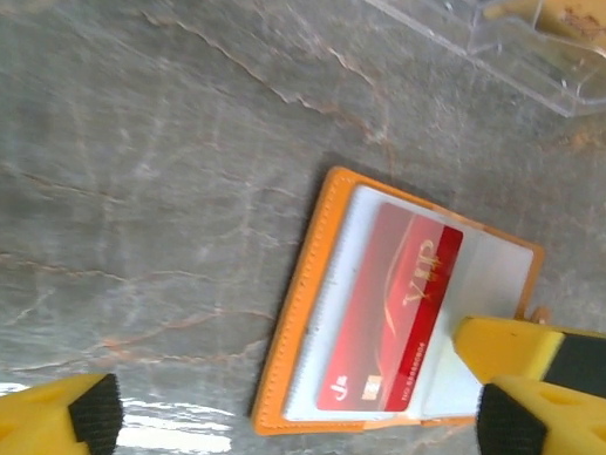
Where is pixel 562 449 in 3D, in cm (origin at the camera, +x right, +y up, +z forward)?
(3.9, -3.3, 7.0)

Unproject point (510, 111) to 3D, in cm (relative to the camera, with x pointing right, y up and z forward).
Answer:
(10.3, 5.7, 23.0)

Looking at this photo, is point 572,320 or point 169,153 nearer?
point 169,153

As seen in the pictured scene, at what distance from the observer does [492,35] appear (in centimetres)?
21.1

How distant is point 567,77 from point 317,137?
0.554 feet

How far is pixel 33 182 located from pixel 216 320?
7.2 cm

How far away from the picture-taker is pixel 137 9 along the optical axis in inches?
5.00

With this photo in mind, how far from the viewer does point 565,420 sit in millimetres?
72

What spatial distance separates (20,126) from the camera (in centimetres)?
11.7

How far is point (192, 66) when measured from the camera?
0.139 metres

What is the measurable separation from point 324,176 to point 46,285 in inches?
3.90

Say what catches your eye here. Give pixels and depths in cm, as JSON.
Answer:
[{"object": "holder", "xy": [299, 307], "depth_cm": 17.1}, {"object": "tray", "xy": [487, 13], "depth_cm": 20.5}]

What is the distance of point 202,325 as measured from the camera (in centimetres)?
15.7

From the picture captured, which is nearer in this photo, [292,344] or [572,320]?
[292,344]

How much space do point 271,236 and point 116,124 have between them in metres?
0.064

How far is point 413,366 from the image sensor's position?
207 millimetres

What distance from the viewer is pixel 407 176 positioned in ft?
0.650

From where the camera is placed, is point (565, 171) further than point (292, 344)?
Yes
